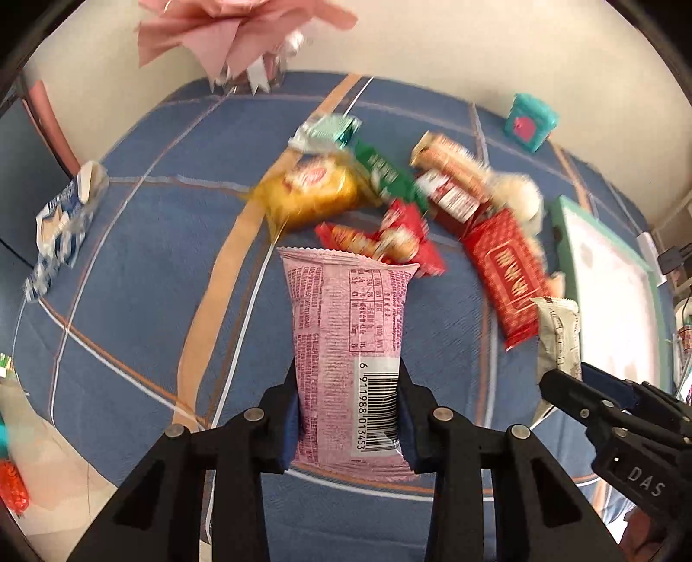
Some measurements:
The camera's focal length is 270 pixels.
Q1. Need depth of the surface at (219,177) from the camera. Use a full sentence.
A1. The surface at (219,177) sits 9.0 in from the camera.

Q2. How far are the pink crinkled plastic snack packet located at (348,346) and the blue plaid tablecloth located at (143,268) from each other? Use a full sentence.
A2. The segment joining the pink crinkled plastic snack packet located at (348,346) and the blue plaid tablecloth located at (143,268) has a length of 8.1 in.

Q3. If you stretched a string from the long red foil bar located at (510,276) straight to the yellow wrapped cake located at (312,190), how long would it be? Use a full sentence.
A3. The long red foil bar located at (510,276) and the yellow wrapped cake located at (312,190) are 6.9 in apart.

